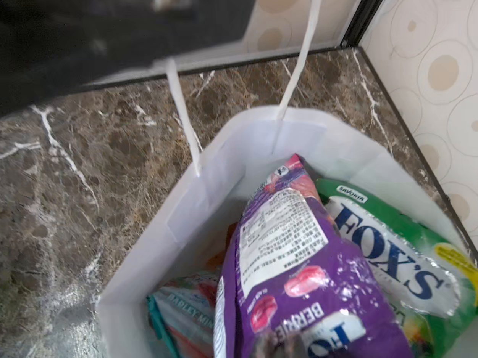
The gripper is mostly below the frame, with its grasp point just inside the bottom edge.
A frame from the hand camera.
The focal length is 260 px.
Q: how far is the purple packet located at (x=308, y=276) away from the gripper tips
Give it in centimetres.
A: 3.0
